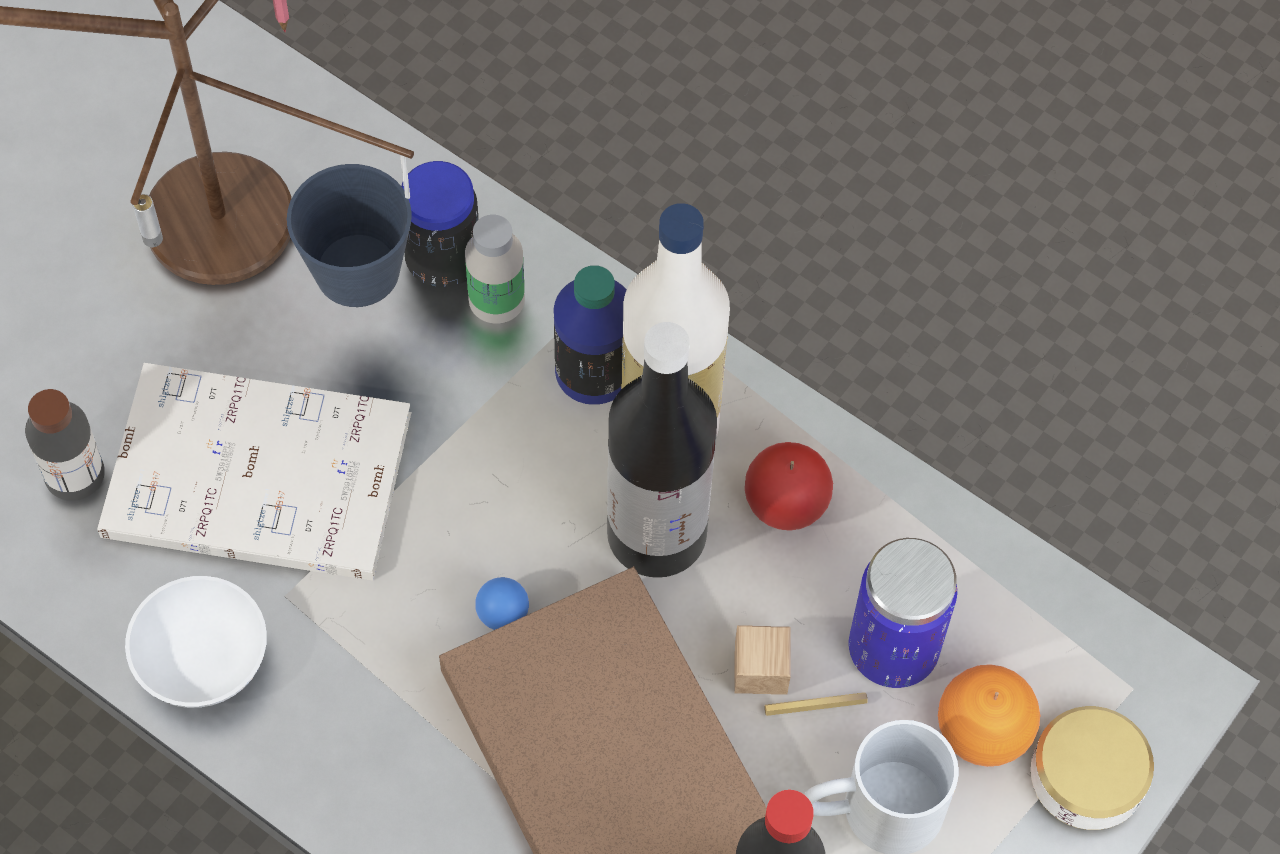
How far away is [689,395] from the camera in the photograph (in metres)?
1.848

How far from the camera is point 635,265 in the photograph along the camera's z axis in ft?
9.955

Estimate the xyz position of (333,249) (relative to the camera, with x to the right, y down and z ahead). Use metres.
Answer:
(-0.233, -0.135, 2.057)

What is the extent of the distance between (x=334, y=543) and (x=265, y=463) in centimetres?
8.7

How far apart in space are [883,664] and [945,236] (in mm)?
1173

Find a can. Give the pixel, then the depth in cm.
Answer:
(1092,768), 194.1 cm

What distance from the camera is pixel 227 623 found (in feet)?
6.606

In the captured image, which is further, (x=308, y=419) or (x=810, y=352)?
(x=810, y=352)

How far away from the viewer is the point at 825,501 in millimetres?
2027

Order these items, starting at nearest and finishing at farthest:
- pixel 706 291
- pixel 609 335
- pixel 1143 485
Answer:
pixel 706 291, pixel 609 335, pixel 1143 485

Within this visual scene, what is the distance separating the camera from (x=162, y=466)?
6.755 feet

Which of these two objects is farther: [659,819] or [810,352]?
[810,352]

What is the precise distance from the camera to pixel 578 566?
6.706 ft

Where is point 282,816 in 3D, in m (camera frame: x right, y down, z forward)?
(-0.258, 0.281, 1.953)

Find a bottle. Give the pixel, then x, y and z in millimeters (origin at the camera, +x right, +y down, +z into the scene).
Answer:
(660, 461), at (14, 24, 1870)

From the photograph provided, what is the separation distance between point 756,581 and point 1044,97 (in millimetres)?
1270

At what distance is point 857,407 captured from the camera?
9.704 feet

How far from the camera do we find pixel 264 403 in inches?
82.07

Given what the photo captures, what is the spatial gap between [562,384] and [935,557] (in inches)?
13.93
